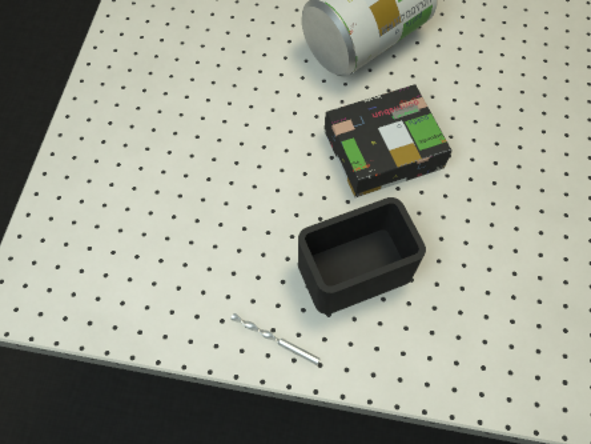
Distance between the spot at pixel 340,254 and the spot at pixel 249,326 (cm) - 9.6 centimeters
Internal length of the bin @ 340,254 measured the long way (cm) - 7.7 centimeters
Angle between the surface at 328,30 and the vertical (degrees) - 0 deg
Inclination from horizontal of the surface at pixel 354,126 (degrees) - 0 deg
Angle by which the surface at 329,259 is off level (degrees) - 0 deg
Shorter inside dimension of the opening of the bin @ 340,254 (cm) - 4.6 centimeters
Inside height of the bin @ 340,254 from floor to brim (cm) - 4.8 centimeters
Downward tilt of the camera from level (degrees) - 64 deg
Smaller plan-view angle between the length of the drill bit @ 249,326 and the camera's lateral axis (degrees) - 28 deg
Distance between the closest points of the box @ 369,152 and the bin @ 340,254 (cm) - 3.3 centimeters
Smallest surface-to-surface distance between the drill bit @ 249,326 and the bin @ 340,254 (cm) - 3.4 centimeters
